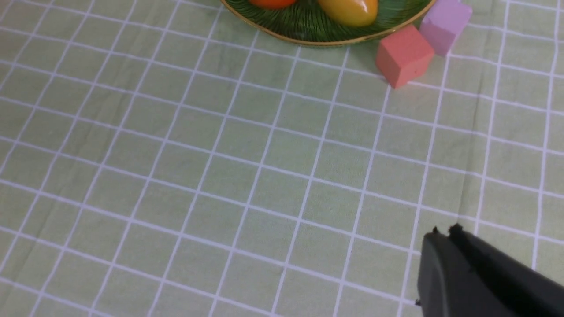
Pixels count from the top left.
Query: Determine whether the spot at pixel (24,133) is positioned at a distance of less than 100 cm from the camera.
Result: yes
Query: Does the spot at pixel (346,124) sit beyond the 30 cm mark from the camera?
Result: yes
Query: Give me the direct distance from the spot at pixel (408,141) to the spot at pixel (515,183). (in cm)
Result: 9.5 cm
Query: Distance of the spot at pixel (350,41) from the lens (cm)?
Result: 36.0 cm
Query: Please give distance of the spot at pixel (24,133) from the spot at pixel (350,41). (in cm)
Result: 32.6 cm
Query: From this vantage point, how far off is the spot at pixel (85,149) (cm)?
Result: 38.2 cm
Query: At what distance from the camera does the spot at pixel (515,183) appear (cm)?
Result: 34.3 cm
